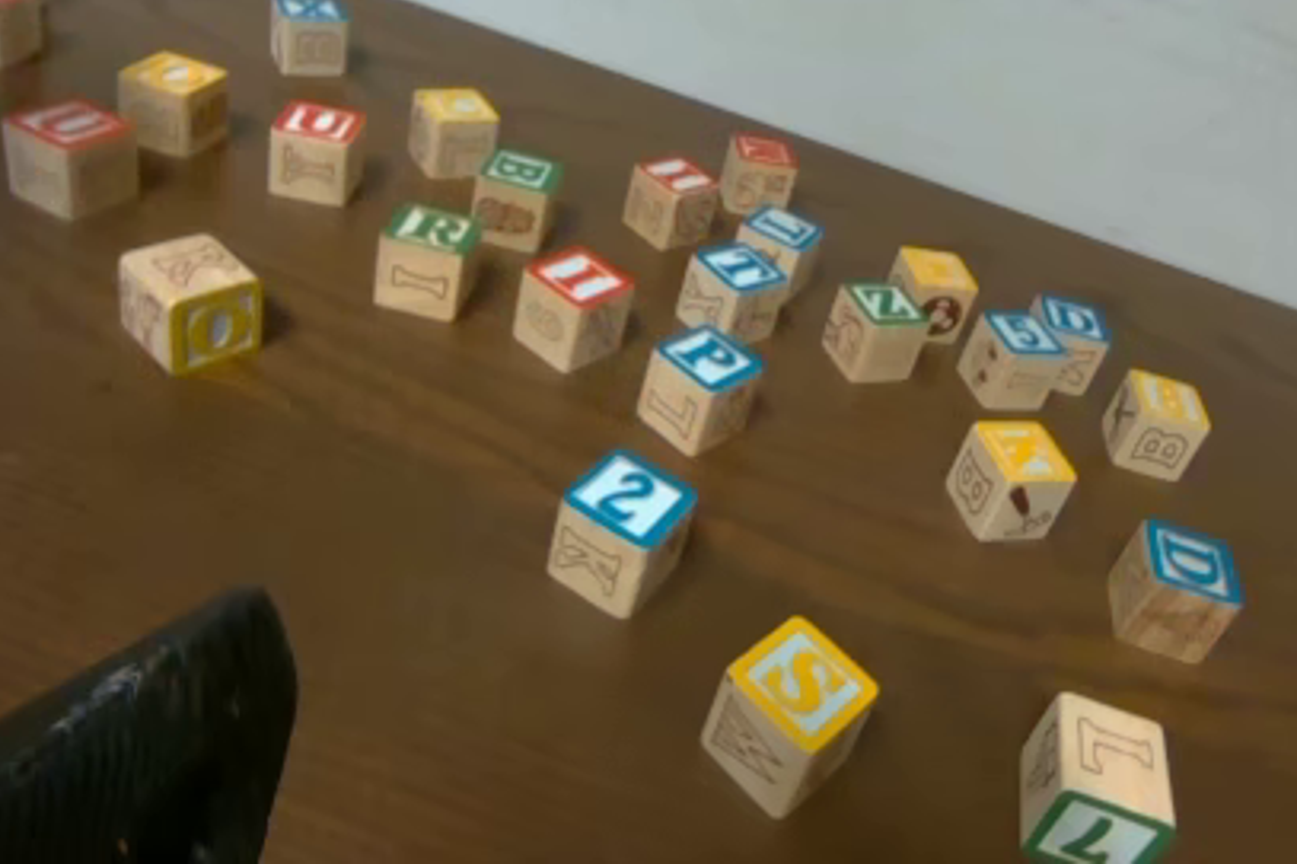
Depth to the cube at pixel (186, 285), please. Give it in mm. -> 317
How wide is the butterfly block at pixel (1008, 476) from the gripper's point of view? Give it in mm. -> 45
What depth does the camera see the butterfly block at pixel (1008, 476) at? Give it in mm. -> 353
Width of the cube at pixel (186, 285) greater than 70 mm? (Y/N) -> N
